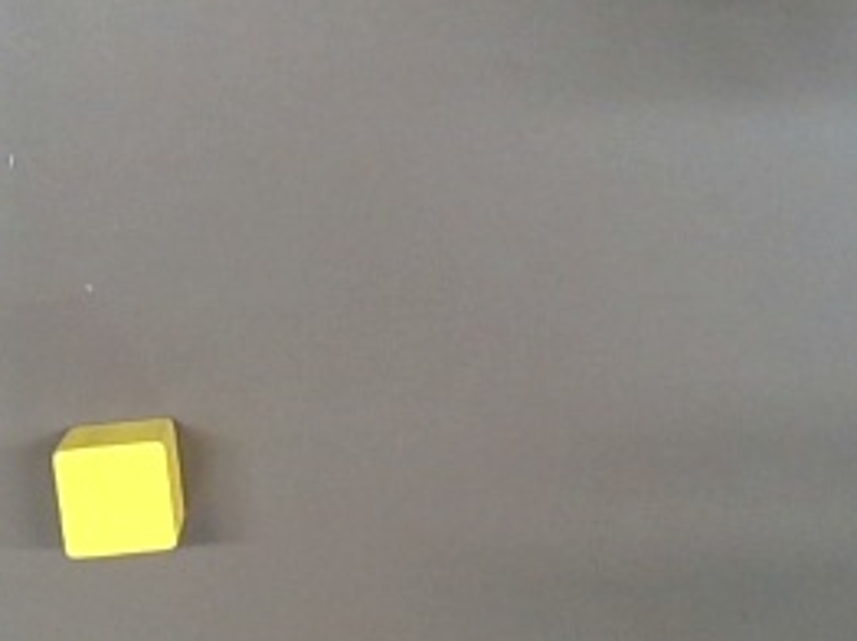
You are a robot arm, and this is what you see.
Question: The block at (119, 495): how wide? Measure in meters.
Answer: That'd be about 0.055 m.

Question: Give me the range from the camera to the block at (119, 495). Measure in meters.
Answer: About 0.545 m from the camera.

